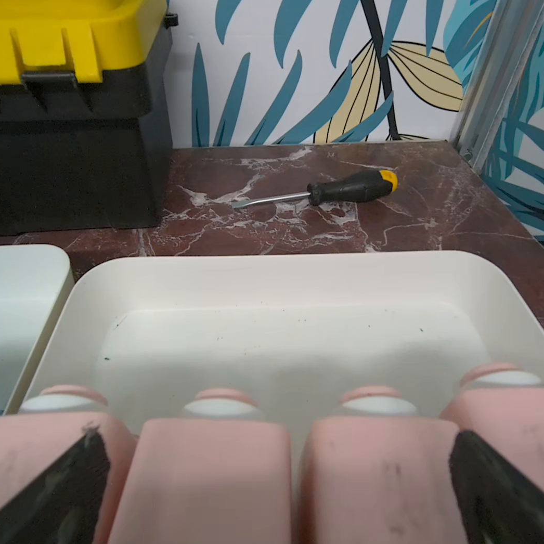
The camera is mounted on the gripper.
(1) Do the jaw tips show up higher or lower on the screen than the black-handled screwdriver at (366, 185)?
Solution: In the frame, the jaw tips appear lower than the black-handled screwdriver at (366, 185).
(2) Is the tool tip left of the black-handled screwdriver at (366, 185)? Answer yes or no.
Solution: yes
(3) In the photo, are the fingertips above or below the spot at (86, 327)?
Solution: In the photo, the fingertips are below the spot at (86, 327).
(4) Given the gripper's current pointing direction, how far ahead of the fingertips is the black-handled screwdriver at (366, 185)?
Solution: 0.263 metres ahead.
